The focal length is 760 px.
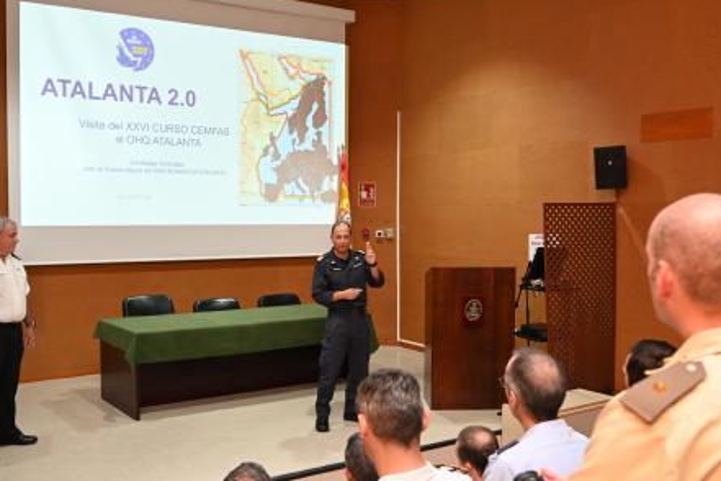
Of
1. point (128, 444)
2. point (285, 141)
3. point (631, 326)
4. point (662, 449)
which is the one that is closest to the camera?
point (662, 449)

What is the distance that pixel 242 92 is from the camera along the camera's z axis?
7.43m

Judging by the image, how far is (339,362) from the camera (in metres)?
5.23

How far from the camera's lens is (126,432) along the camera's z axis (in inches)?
196

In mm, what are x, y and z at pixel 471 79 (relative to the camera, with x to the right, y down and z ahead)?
(1086, -1569, 7441)

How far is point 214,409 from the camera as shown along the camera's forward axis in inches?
218

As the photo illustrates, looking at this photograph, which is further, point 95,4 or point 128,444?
point 95,4

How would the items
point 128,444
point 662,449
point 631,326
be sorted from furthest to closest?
point 631,326
point 128,444
point 662,449

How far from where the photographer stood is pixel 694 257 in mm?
1369

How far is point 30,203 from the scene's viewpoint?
6427mm

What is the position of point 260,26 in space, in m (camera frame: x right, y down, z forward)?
(-0.98, -2.10, 7.54)

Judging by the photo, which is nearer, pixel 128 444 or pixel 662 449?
pixel 662 449

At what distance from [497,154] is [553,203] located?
4.28ft

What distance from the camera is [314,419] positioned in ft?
17.4

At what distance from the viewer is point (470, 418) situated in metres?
5.36

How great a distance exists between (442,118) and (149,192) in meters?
3.01

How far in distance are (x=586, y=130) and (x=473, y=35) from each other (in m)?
1.71

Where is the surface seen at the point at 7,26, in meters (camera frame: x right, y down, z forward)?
(-2.91, -1.76, 6.30)

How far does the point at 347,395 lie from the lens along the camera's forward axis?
5.32 m

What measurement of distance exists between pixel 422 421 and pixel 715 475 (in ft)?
2.70

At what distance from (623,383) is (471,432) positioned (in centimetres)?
367

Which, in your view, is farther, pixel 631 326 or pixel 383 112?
pixel 383 112

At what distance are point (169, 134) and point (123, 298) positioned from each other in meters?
1.57
